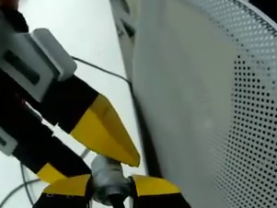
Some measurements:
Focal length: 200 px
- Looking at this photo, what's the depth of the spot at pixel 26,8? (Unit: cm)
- 86.9 cm
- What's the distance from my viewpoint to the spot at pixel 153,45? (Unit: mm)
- 251 mm
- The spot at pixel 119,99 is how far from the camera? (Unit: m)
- 0.375 m
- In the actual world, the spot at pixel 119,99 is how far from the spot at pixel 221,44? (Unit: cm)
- 25.6 cm
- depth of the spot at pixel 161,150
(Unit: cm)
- 29.6 cm
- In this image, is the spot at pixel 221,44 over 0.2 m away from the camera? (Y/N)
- N
